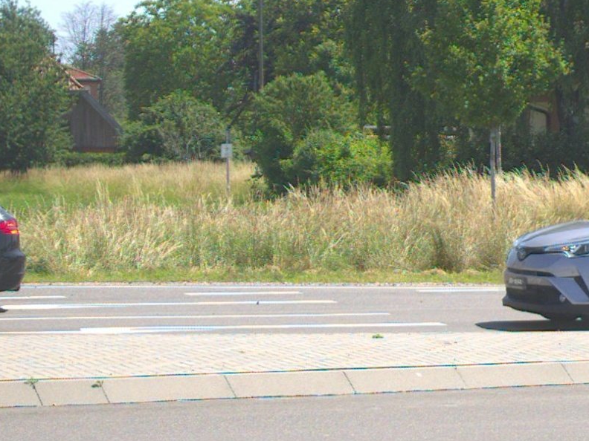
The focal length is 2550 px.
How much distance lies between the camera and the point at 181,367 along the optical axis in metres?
18.8

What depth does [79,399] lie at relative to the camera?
57.7ft

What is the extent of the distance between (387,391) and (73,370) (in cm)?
231

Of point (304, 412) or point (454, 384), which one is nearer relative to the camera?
point (304, 412)

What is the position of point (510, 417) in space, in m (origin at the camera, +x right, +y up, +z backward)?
(1.46, -1.33, -17.18)

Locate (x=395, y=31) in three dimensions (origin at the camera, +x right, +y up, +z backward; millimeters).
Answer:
(2677, 5007, -67804)

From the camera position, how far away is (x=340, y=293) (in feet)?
99.1

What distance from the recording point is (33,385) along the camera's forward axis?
1753cm

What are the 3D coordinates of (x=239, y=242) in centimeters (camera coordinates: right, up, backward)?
(-80, -31, -3671)

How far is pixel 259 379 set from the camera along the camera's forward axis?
60.3ft

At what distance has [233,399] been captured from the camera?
711 inches

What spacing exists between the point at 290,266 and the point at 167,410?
17980 millimetres

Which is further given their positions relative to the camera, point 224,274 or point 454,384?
point 224,274

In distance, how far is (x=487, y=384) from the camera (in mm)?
19262

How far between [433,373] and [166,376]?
2221mm

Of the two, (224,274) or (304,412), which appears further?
(224,274)

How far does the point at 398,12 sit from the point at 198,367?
152 feet

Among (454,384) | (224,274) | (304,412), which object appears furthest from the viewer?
(224,274)

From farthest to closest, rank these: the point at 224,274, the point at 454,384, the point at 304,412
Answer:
the point at 224,274 → the point at 454,384 → the point at 304,412

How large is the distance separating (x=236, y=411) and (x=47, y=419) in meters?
1.37

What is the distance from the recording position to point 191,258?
36147 mm

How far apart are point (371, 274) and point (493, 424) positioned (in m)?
17.3

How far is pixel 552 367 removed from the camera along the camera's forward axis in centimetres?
1967
